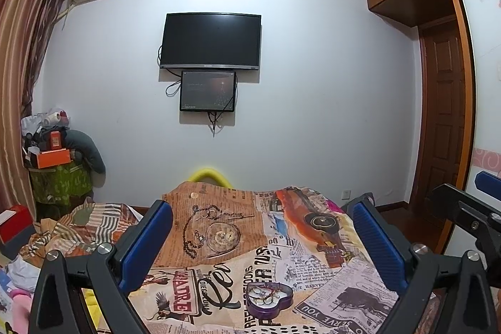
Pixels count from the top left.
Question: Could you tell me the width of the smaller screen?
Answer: Roughly 0.40 meters.

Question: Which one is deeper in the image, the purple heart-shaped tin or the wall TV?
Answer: Probably the wall TV.

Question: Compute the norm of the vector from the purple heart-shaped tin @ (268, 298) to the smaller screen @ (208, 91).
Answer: That's roughly 1.36 meters.

